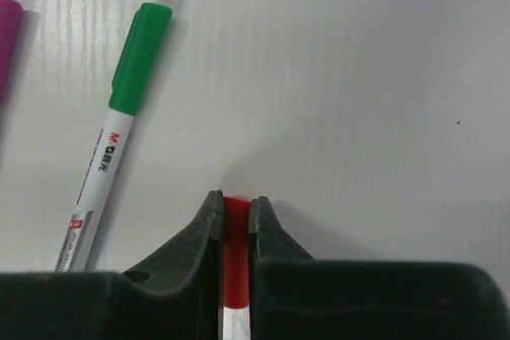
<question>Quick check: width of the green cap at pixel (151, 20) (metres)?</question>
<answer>0.012 m</answer>
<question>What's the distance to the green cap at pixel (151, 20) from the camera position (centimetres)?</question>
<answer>14.4 cm</answer>
